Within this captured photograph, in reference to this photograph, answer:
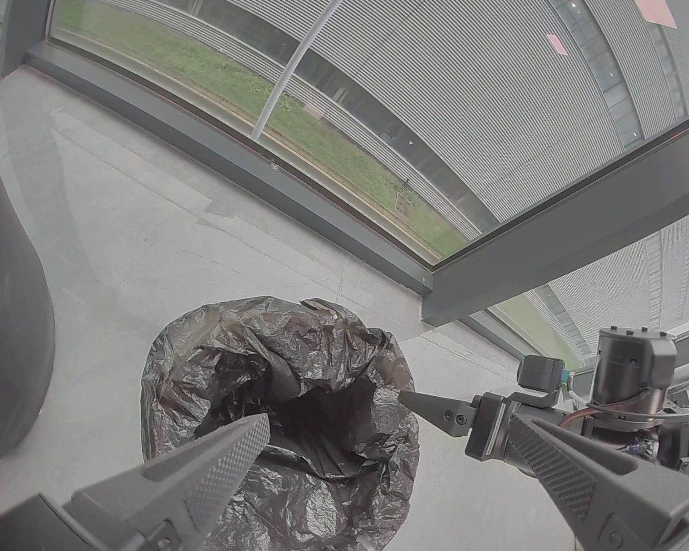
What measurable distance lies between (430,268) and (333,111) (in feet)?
1.590

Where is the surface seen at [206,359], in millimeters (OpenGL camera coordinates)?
(-97, -56, -162)

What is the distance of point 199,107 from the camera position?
0.479 meters

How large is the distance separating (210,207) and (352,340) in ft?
1.358

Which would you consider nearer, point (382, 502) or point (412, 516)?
point (382, 502)

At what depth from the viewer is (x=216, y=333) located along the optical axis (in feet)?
0.571

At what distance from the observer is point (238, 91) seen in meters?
0.446

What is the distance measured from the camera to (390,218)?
628mm

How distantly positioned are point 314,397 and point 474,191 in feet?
1.729

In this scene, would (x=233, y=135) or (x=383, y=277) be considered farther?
(x=383, y=277)

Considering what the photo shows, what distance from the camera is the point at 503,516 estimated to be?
1.625 feet

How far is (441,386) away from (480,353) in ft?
0.901

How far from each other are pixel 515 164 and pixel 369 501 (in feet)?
2.028

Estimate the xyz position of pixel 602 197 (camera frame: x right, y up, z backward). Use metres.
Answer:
(0.518, 0.176, -0.346)

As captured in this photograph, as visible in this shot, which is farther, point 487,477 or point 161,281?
point 487,477

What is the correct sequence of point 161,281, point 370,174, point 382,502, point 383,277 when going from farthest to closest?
1. point 383,277
2. point 370,174
3. point 161,281
4. point 382,502

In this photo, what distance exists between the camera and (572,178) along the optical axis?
412 millimetres

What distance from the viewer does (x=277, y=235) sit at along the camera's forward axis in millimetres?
537

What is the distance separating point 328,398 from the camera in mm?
304

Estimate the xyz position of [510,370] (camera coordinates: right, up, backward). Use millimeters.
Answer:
(669, -388, -850)

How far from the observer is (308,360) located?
0.206m

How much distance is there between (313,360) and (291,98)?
1.610ft

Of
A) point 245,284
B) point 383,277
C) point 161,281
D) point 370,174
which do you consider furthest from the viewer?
point 383,277
